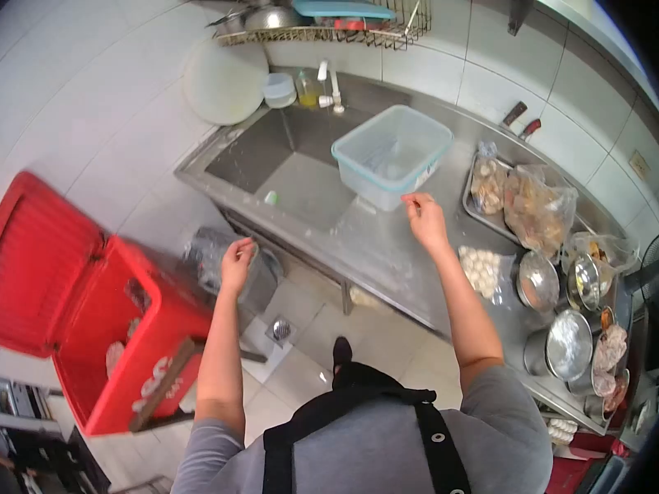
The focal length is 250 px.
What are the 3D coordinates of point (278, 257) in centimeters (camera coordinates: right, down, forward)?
(-29.3, 5.9, 143.0)

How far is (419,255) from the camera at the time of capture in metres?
0.664

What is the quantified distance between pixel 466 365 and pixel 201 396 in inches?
16.91

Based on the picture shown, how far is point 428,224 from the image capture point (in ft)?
1.408

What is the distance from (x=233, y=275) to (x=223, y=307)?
7.0 cm

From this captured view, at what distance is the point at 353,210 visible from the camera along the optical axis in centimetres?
72.7

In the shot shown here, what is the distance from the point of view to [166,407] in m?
0.610

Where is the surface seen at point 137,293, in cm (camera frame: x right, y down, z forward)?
(-77.6, 18.6, 80.5)

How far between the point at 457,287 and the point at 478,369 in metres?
0.138

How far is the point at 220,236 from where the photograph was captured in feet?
4.060

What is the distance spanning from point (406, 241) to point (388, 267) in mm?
100

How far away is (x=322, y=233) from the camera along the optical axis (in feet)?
2.316

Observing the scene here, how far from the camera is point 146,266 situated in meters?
0.630

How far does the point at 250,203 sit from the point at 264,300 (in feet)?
2.586

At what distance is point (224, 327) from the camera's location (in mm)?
416

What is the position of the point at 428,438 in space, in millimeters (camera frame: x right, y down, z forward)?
(99, 176, 175)

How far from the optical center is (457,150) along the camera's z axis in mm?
988
